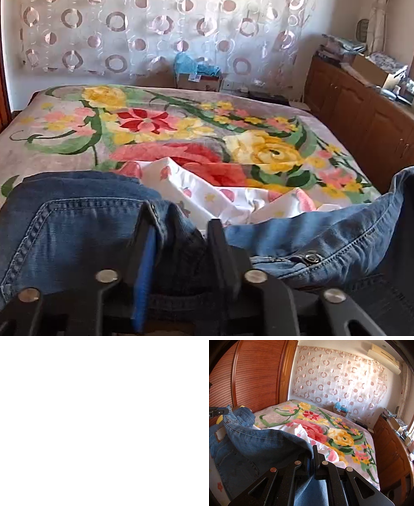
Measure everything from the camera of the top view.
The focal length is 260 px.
In the actual world, the jeans seen at (88,239) is how far from point (275,320)? Give it in inches. Leave out the unit.

5.8

Is point (20,20) farther from the camera than the bed seen at (62,138)? True or false?

True

How far away does the jeans seen at (88,239) sit from the point where this was shot? Give it in inches. Leave out the unit.

6.5

distance camera point (196,193)
Give it in inches. Leave out the unit.

23.1

From this vantage point, how far off is point (134,115)? Give it in inches. Leave out the unit.

36.6

Checking: how far is point (275,320) from my camera right now? Give it in inches. Leave out the unit.

2.3

Is the distance from the camera to point (366,54) smaller than the distance from the camera to point (384,91)? True or false?

False

What is the depth value of point (221,43)? Give it in inches. Leave out the unit.

65.6

